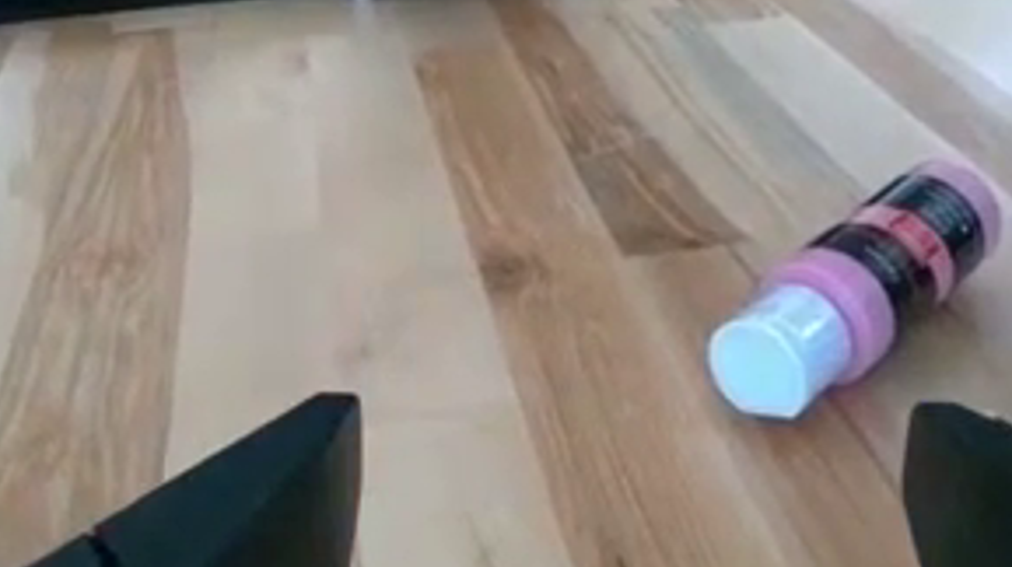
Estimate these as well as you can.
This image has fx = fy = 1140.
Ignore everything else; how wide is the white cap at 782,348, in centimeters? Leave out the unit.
3.2
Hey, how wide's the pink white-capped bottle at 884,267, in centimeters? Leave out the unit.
3.0
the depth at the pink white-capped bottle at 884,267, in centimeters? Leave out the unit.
28.0
